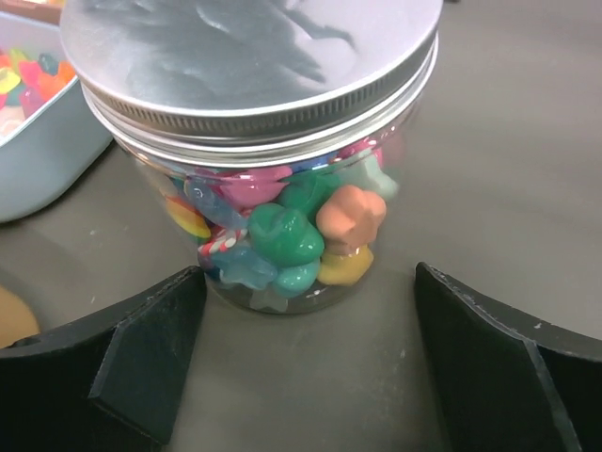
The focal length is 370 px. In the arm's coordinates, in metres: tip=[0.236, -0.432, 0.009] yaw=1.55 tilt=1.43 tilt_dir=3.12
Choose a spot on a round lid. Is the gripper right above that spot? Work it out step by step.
Round lid: pixel (208, 70)
Going straight down, the gripper lands at: (308, 273)
Offset right in the image ≈ -0.015 m
Offset up in the image ≈ 0.004 m
Image right, in the arm's axes = (cos(yaw), sin(yaw)) = (cos(1.55), sin(1.55)) = (0.021, 1.000)
Image up, in the arm's axes = (-sin(yaw), cos(yaw)) = (-1.000, 0.021)
Move = offset right × image right + offset up × image up = -0.015 × (0.021, 1.000) + 0.004 × (-1.000, 0.021) = (-0.004, -0.015) m
Goal = tip + move = (0.236, -0.432) + (-0.004, -0.015) = (0.232, -0.447) m
Distance to move = √((-0.004)² + (-0.015)²) = 0.016 m
Lined up (within 0.02 m)? 0.016 < 0.02, so yes
